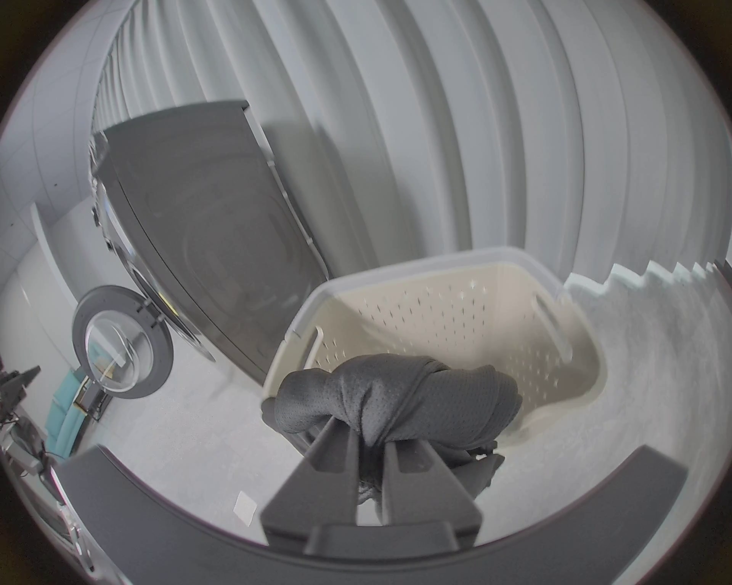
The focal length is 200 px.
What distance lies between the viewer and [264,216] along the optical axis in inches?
17.58

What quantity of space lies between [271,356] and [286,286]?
0.18 meters

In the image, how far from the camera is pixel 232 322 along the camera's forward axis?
36.5 cm

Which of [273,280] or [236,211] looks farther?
[273,280]

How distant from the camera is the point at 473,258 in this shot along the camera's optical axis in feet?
0.98

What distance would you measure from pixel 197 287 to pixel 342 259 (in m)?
0.52

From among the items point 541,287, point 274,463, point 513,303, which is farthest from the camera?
point 274,463

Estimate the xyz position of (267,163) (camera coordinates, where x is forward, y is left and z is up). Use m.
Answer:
(0.445, 0.269, 0.348)

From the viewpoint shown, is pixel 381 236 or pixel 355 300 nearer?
pixel 355 300

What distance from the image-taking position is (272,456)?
0.45 meters

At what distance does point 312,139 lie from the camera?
54.5cm

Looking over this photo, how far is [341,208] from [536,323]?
25.55 inches

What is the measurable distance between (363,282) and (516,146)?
543mm

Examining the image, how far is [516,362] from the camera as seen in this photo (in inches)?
12.33

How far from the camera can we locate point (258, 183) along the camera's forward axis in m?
0.43

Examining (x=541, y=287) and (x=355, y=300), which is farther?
(x=355, y=300)

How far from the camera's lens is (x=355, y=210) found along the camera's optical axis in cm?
62.1

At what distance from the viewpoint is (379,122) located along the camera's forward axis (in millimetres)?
483

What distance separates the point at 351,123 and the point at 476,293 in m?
0.56

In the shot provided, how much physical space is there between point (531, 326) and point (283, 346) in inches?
15.22

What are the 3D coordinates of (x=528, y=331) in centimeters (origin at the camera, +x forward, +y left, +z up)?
(26.2, -26.1, -6.3)

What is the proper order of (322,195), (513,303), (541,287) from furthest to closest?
1. (322,195)
2. (513,303)
3. (541,287)

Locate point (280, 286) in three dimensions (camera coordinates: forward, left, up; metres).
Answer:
(0.486, 0.223, 0.015)
